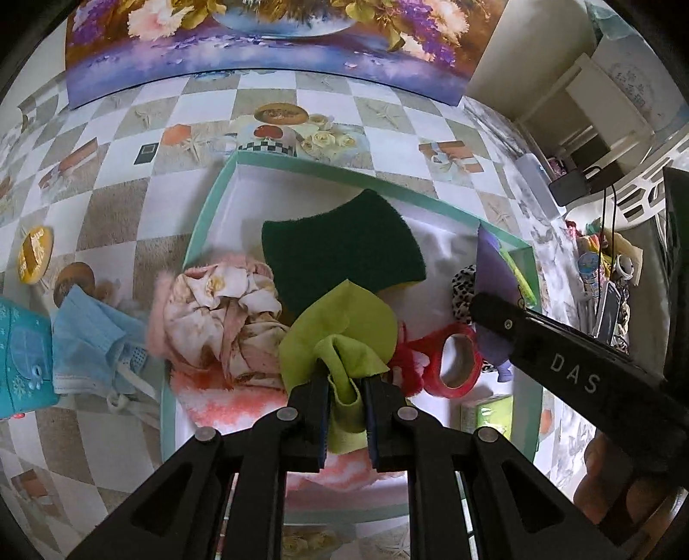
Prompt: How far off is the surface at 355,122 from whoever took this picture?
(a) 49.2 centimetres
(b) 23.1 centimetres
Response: (b)

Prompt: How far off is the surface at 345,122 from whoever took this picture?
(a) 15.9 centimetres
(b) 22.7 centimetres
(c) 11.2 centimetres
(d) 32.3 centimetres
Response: (b)

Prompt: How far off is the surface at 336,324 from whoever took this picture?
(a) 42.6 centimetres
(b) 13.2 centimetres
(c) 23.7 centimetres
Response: (b)

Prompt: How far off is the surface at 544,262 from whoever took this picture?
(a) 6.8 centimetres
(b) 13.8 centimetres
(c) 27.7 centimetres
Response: (c)

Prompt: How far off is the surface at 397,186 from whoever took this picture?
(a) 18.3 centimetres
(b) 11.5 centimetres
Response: (a)

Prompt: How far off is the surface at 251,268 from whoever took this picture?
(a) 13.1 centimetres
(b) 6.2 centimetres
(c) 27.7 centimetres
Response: (a)

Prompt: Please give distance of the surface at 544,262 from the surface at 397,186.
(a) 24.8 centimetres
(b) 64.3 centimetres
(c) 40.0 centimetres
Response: (a)

